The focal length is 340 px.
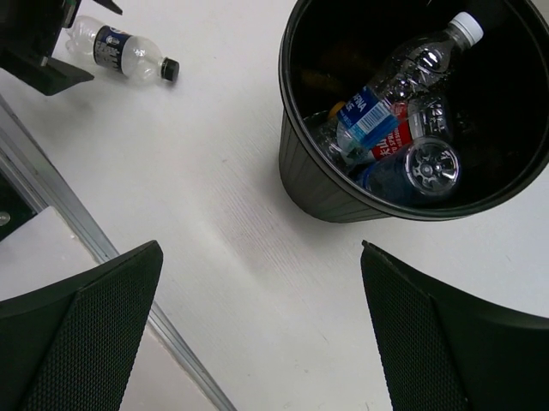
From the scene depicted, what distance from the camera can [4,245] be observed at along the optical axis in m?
0.460

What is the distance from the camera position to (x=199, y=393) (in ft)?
1.491

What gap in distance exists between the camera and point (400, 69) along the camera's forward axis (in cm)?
33.1

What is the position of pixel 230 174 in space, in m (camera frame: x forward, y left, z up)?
(0.508, 0.067, 0.055)

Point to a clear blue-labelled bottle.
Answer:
[401,75]

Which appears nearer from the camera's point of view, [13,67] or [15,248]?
[13,67]

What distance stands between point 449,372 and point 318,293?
0.427 m

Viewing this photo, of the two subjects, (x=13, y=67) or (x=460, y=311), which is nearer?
(x=460, y=311)

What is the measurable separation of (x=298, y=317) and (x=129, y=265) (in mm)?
402

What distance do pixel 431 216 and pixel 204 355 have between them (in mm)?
362

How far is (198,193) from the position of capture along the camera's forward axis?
499mm

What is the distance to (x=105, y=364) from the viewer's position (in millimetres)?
100

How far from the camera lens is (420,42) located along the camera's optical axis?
0.321 meters

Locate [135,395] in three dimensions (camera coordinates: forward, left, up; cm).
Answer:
(44.6, 18.6, -24.8)

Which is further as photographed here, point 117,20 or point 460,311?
point 117,20

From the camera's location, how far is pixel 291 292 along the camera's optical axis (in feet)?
1.606

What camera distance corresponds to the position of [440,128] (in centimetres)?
34.9

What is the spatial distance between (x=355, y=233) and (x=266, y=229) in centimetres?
13.6
